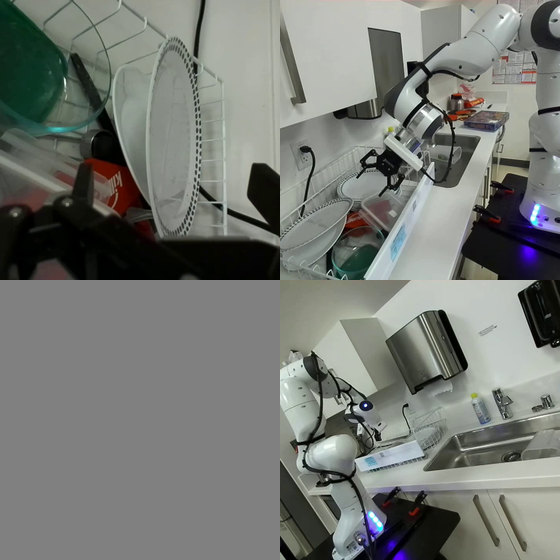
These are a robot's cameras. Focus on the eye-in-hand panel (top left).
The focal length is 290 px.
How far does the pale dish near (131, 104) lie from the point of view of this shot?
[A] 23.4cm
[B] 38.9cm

[B] 38.9cm

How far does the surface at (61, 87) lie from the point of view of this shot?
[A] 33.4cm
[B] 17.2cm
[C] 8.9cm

[A] 33.4cm

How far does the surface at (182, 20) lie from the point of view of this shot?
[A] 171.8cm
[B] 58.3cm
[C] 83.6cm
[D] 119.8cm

[B] 58.3cm

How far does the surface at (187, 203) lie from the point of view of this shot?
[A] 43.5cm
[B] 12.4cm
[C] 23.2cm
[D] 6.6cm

[A] 43.5cm

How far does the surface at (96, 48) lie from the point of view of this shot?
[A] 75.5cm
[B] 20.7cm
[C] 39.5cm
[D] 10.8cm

[C] 39.5cm

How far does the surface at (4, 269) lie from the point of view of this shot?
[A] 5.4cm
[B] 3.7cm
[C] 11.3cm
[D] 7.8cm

[D] 7.8cm

